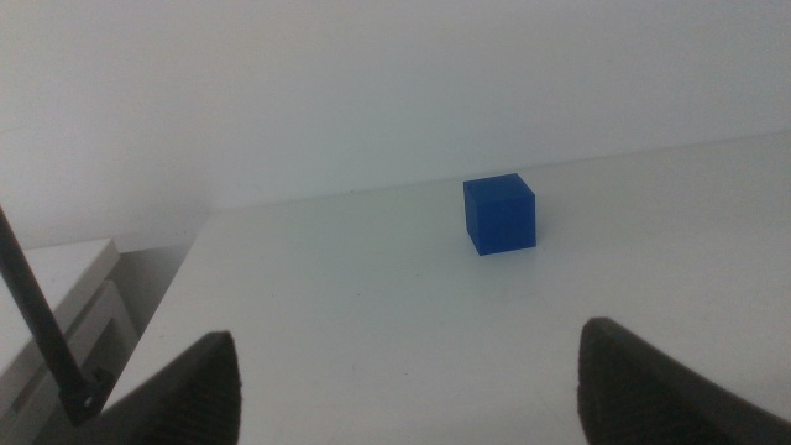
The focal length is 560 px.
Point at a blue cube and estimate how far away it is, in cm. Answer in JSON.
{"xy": [498, 197], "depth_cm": 47.2}
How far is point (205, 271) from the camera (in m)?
0.544
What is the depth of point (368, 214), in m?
0.606
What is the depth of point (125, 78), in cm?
59.1
